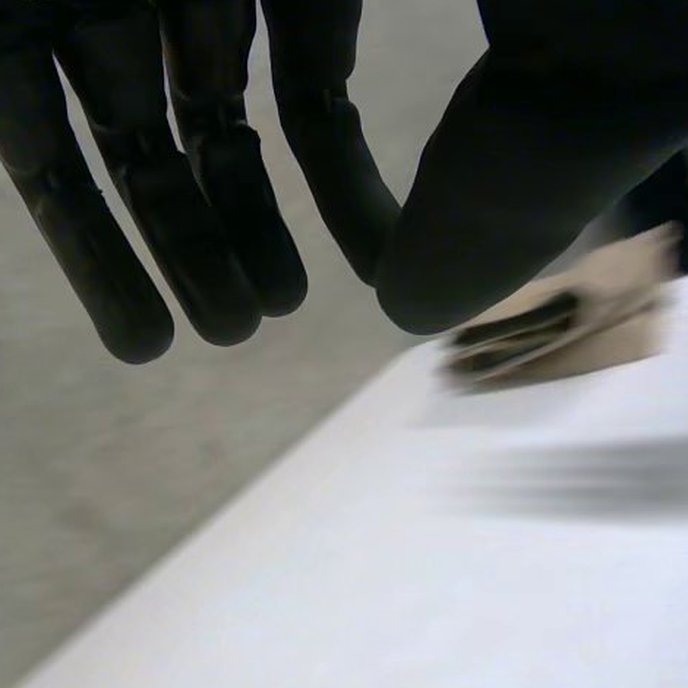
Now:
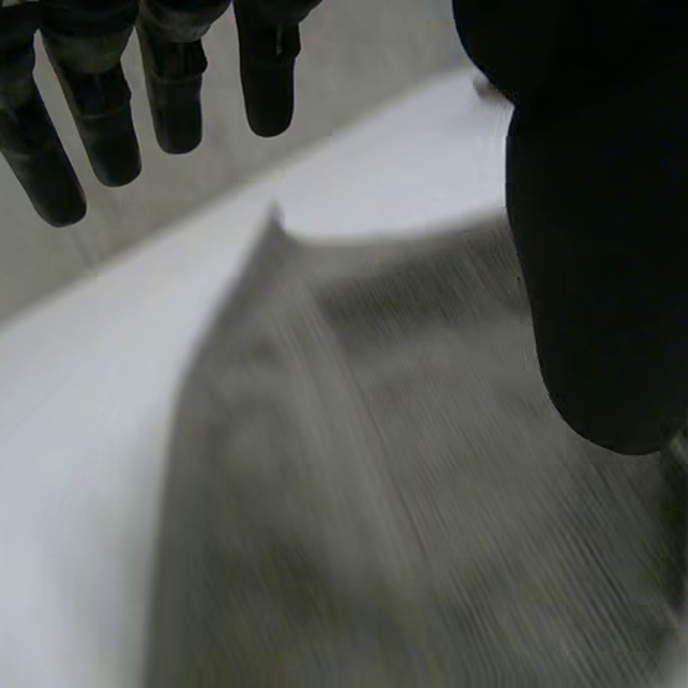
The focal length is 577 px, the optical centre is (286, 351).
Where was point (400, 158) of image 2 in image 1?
[389, 458]
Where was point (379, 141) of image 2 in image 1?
[368, 432]
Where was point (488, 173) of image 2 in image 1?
[474, 482]
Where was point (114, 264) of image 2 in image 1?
[126, 601]
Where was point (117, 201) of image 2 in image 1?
[125, 534]
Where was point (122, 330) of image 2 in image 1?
out of view
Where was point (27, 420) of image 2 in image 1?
out of view
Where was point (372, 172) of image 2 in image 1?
[365, 476]
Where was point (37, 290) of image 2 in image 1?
[47, 646]
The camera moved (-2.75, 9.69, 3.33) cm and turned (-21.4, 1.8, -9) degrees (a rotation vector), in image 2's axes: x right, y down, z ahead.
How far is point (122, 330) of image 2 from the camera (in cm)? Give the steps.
Same point in image 1: out of view, so can't triangulate
Depth ≈ 46.7 cm
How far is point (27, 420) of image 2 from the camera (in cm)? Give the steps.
Same point in image 1: out of view, so can't triangulate
Depth ≈ 38.8 cm
